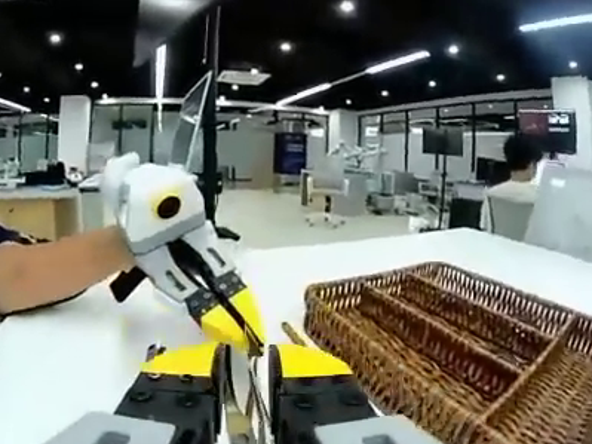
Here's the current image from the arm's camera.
the spot at pixel x=31, y=132 distance from lens: 4.21 meters
the spot at pixel x=416, y=247 camera range: 0.74 meters
more distant of the spot at pixel x=266, y=171 / the spot at pixel x=293, y=3: The spot at pixel x=266, y=171
nearer item, the spot at pixel x=263, y=128 vs the spot at pixel x=257, y=325: The spot at pixel x=257, y=325
depth reading for the spot at pixel x=9, y=141: 3.98 meters
est. distance the spot at pixel x=257, y=325 to the spot at pixel x=416, y=247: 0.59 meters
3D dist the spot at pixel x=266, y=171 to the spot at pixel x=31, y=132: 4.74 meters
